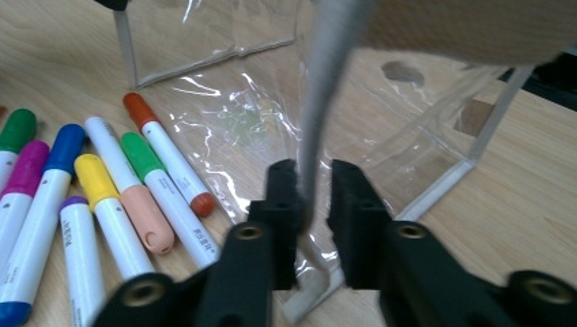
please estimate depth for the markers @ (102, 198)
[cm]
17.6
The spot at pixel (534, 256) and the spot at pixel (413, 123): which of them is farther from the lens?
spot at pixel (413, 123)
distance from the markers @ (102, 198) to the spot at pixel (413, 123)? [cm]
25.9
